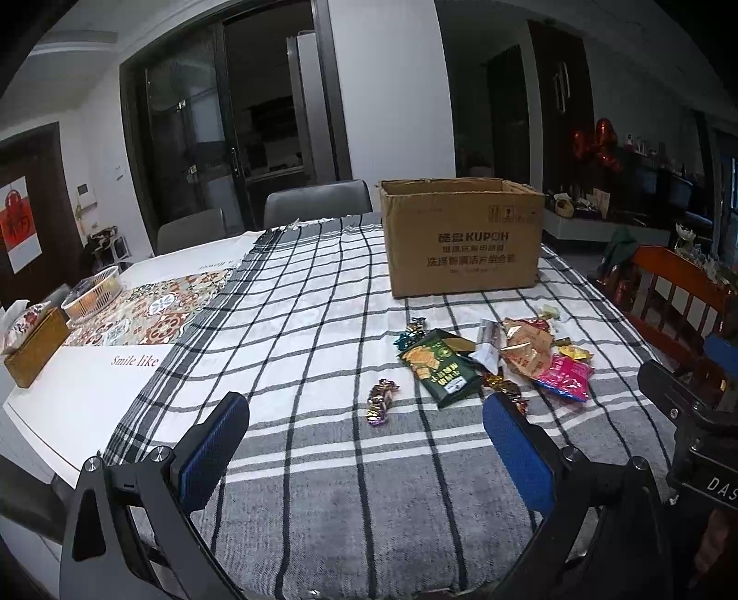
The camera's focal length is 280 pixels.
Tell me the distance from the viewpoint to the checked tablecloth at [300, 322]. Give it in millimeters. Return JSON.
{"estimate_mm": 394}

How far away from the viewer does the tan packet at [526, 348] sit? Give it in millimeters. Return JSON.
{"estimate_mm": 250}

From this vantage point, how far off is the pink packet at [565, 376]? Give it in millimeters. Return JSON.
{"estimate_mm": 220}

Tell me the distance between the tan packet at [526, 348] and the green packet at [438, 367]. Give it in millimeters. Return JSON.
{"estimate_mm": 93}

